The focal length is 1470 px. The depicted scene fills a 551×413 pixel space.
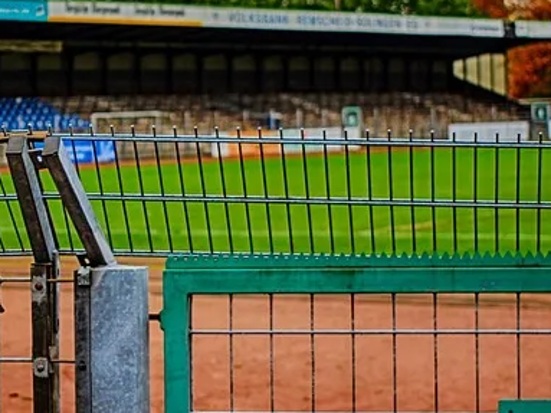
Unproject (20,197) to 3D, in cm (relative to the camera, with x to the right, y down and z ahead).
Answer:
(-74, -2, 425)

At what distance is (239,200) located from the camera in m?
4.55

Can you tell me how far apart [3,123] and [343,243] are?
2574 cm

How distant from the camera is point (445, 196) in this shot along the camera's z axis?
26.2 meters

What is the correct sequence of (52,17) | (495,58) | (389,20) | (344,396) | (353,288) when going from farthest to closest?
1. (495,58)
2. (389,20)
3. (52,17)
4. (344,396)
5. (353,288)

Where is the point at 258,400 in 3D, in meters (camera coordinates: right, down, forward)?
(-0.12, 1.30, 9.93)

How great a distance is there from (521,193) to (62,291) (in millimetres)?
13747

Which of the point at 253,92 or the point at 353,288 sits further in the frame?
the point at 253,92

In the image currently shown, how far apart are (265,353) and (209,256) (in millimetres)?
7336

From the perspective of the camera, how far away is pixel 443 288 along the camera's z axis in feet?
13.6

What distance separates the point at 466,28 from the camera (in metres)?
54.6

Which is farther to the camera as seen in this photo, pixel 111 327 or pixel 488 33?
pixel 488 33

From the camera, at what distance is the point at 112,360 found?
14.0ft

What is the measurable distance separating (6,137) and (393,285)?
3.92ft

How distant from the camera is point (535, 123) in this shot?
50.8 m

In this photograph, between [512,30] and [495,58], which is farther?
[495,58]

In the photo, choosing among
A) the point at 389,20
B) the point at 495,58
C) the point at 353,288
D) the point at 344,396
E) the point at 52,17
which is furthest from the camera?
the point at 495,58

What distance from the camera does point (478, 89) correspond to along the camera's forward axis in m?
62.4

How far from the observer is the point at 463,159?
112ft

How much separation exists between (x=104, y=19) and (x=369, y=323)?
29.3m

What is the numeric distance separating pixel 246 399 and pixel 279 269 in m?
5.87

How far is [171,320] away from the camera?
4.24 meters

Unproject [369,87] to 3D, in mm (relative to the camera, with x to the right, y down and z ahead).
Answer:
(3675, -4714, 58376)
